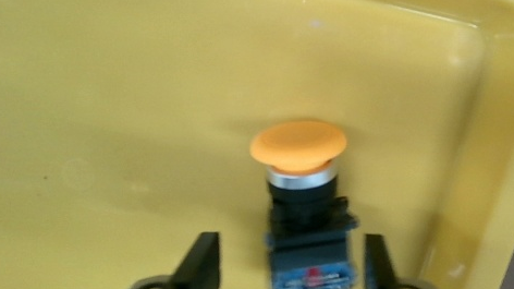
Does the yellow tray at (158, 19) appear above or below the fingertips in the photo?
above

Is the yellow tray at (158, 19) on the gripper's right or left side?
left

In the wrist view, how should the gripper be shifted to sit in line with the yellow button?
right 0.2cm / up 4.0cm

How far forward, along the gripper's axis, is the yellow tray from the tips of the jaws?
approx. 2.9cm

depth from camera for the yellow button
approx. 16.8cm

